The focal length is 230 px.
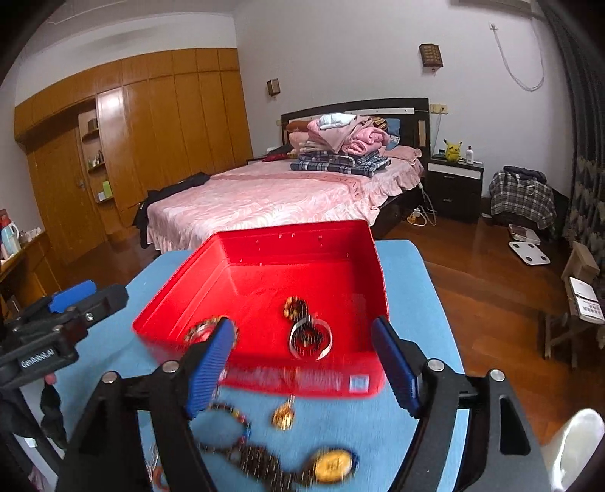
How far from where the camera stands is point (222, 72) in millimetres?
2616

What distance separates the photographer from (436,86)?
4.629ft

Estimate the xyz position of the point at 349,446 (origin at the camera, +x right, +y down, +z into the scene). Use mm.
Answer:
(36, 145, 133)

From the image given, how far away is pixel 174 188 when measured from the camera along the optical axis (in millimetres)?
1605

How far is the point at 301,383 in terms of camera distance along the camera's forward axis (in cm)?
16.4

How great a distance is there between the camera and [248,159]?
3305 millimetres

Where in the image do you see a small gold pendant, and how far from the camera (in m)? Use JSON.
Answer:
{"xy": [284, 416], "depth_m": 0.159}

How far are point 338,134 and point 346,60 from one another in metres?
1.615

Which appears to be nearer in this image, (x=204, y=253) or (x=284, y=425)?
(x=284, y=425)

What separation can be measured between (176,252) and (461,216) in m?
1.915

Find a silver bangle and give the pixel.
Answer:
[310,337]

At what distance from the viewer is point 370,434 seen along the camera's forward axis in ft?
0.456

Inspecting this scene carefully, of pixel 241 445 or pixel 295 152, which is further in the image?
pixel 295 152

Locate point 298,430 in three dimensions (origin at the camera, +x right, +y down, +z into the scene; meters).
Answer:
(-0.003, 0.141, 0.152)

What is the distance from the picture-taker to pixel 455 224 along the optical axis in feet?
5.030

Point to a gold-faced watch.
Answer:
(335, 465)

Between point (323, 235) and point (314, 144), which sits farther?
point (314, 144)

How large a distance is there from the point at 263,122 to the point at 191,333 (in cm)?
357.3

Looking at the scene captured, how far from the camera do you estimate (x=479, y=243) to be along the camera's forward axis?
1.254m

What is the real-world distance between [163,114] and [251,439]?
3501 mm
